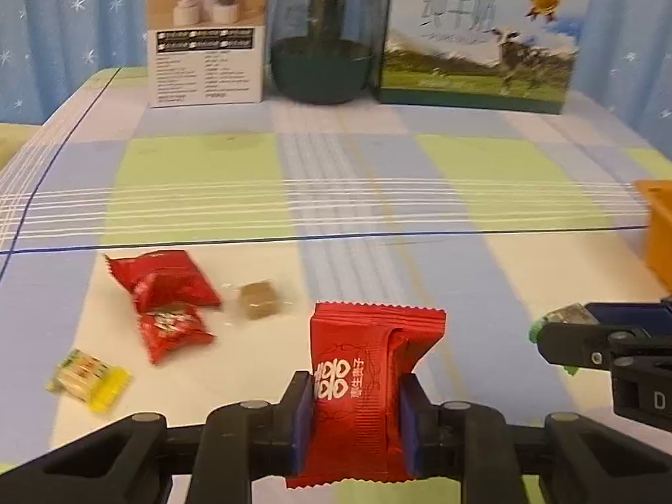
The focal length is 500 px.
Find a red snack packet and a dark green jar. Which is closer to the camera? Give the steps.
Red snack packet: at (364, 347), depth: about 14.4 cm
Dark green jar: at (324, 12), depth: about 51.6 cm
Compare the depths: 14.4 < 51.6
Answer: red snack packet
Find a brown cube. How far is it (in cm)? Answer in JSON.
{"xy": [257, 299], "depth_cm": 29.6}
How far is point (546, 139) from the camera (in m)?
0.565
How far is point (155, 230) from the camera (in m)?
0.350
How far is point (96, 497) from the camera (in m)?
0.061
